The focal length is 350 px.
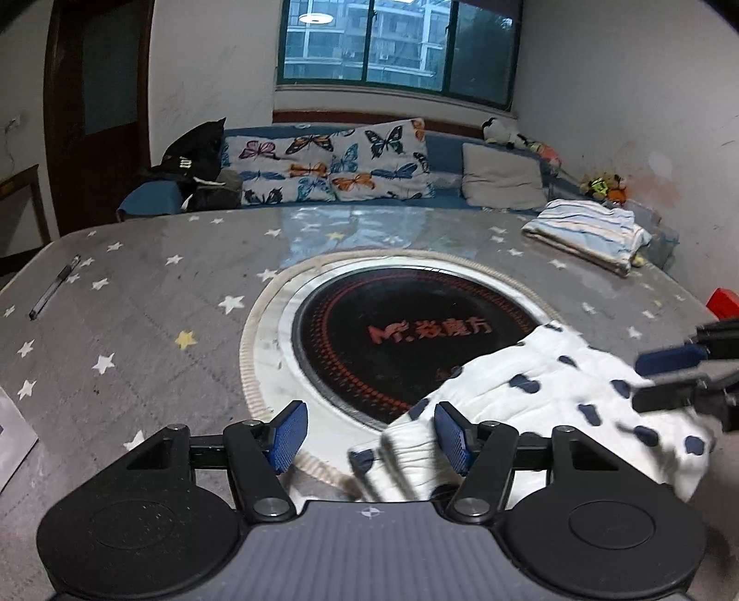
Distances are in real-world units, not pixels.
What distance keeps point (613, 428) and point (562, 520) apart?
168 millimetres

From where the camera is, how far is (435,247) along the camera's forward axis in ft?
1.455

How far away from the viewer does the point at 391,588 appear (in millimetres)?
43

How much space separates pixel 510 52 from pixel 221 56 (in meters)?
2.548

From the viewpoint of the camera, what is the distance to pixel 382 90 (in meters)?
2.253

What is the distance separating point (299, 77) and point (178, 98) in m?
1.102

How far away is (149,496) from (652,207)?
2.358m

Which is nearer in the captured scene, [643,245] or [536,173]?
[643,245]

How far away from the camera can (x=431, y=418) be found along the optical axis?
16.5 centimetres

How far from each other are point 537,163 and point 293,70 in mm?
2009

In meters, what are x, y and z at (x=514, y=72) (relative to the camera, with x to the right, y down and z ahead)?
(1.354, -2.400, 2.395)

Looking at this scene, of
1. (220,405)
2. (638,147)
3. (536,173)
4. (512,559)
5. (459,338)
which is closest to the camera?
(512,559)

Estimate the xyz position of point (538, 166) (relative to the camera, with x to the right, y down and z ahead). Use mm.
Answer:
(1173, -1109, 2023)

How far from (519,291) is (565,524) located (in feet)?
1.203

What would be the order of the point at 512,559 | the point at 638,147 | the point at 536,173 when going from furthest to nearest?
the point at 536,173 > the point at 638,147 > the point at 512,559

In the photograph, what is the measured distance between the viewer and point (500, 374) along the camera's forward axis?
7.73 inches

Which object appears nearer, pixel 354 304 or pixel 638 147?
pixel 354 304

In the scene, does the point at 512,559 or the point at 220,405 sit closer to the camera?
the point at 512,559

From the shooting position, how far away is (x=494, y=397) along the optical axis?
7.01 inches

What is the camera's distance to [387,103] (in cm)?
228.9

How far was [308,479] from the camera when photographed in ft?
0.570

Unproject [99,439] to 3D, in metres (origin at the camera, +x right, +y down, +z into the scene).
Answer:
(-0.181, 0.076, 0.163)

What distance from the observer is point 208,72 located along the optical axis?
4.744 feet
